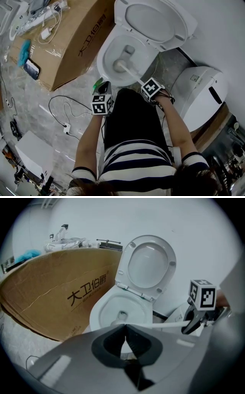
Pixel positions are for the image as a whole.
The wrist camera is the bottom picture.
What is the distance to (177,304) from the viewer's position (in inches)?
24.69

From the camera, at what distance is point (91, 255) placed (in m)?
0.231

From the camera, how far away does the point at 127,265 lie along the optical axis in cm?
35.8

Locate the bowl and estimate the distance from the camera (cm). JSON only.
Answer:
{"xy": [96, 313], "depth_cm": 26.7}

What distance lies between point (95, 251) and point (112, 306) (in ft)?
1.243

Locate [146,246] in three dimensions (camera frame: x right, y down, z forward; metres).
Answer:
(0.135, -0.299, 0.278)

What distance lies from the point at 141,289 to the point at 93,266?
1.165 ft

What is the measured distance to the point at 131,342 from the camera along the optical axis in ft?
0.271

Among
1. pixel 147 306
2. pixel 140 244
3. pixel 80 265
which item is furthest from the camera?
pixel 147 306

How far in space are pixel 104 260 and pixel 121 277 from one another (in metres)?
0.168

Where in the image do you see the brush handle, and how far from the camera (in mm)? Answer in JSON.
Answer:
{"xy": [169, 324], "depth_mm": 182}

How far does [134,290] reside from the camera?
45.2 cm

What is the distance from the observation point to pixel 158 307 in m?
0.758

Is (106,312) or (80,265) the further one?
(106,312)

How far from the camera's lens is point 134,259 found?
340 mm

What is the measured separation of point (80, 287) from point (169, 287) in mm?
827

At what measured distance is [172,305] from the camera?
0.660m

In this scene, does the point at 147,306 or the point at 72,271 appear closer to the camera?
the point at 72,271

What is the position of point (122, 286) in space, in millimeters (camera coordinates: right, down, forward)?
(-12, -69, 451)
